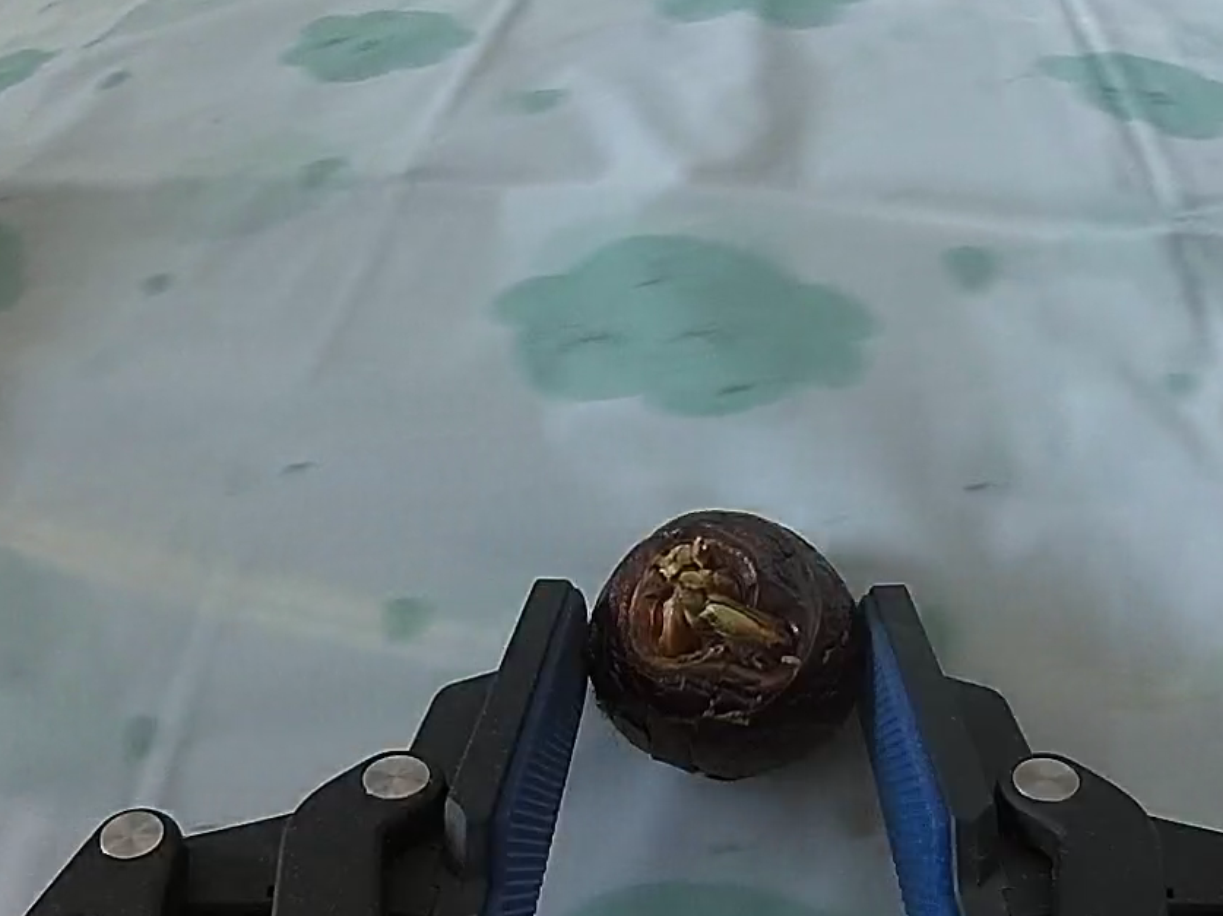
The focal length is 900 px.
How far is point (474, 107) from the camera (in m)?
0.221
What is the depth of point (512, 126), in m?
0.215
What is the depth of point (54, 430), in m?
0.153
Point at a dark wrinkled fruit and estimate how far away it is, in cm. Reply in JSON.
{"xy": [724, 633], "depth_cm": 10.7}
